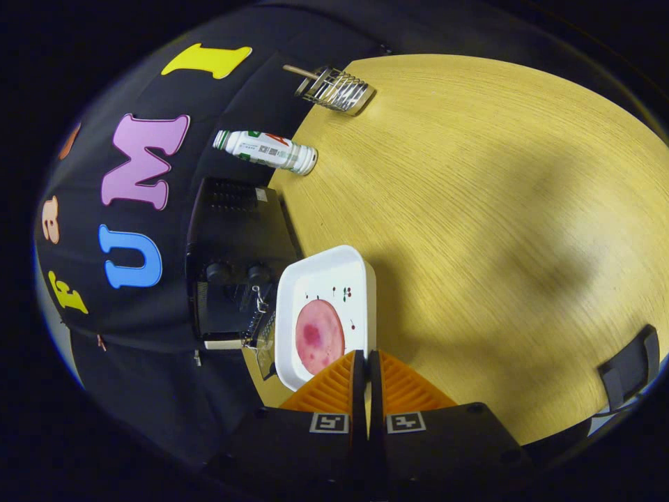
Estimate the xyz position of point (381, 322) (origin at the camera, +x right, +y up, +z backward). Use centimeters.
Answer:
(5.1, -9.2, -24.0)

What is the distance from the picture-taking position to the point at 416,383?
0.298 feet

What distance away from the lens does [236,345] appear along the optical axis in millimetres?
683

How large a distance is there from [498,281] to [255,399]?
126.3cm

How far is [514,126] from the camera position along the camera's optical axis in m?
0.125

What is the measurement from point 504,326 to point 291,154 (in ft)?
1.364

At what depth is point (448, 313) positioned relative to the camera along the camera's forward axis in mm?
177

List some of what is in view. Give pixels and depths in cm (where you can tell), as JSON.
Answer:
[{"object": "white bottle", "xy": [265, 150], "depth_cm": 34.5}, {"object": "white square plate", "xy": [330, 276]}, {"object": "wire rack", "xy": [336, 89]}, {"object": "black toaster oven", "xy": [235, 238], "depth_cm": 31.8}, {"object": "light wooden table", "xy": [476, 209], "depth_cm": 16.3}]

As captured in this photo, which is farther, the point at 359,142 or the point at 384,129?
the point at 359,142

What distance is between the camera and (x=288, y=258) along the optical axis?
349 mm

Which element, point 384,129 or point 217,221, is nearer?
point 384,129

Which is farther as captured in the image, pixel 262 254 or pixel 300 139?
pixel 300 139

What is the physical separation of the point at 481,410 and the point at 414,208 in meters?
0.206

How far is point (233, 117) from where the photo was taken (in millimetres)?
515

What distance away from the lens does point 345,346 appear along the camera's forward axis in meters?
0.171

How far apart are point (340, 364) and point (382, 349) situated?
0.134 m

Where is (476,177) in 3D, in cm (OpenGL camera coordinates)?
(12.1, 7.7, -16.3)

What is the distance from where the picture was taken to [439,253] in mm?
191
